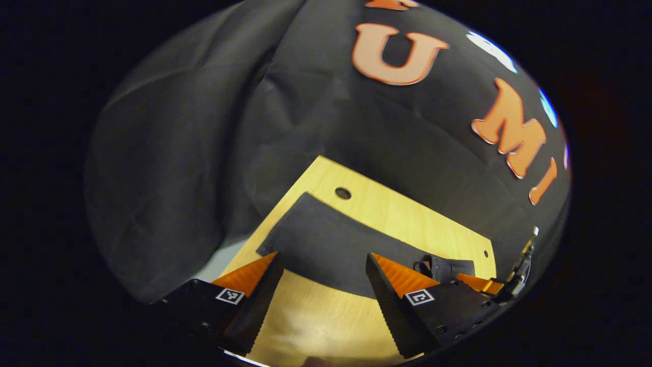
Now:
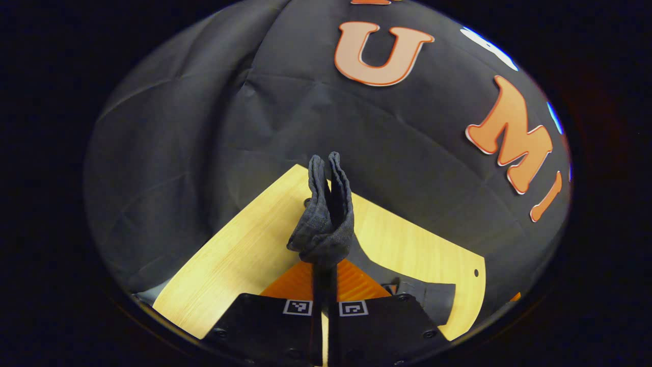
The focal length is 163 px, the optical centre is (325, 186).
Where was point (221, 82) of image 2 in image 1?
[242, 76]
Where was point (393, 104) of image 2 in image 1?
[409, 101]
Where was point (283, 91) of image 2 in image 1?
[304, 86]
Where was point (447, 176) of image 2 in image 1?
[456, 164]
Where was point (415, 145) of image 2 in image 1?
[429, 137]
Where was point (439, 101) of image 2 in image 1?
[448, 99]
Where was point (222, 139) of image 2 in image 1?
[241, 133]
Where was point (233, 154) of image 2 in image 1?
[251, 149]
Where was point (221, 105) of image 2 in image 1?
[242, 99]
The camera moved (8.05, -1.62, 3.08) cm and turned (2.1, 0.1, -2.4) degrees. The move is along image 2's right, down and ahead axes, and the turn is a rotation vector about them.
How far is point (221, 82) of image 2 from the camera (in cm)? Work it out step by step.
In image 1: (242, 76)
Lens distortion: too large to triangulate
Depth ≈ 31.4 cm
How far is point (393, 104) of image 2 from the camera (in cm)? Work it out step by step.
In image 1: (409, 101)
Lens distortion: too large to triangulate
Depth ≈ 35.6 cm
